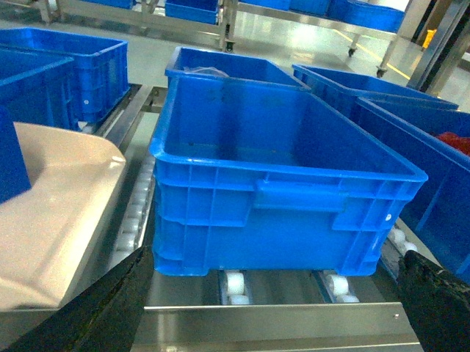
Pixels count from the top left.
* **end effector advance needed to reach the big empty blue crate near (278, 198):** 190 millimetres
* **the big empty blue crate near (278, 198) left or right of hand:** right
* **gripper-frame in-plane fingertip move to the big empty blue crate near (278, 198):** right 30 millimetres, then down 104 millimetres
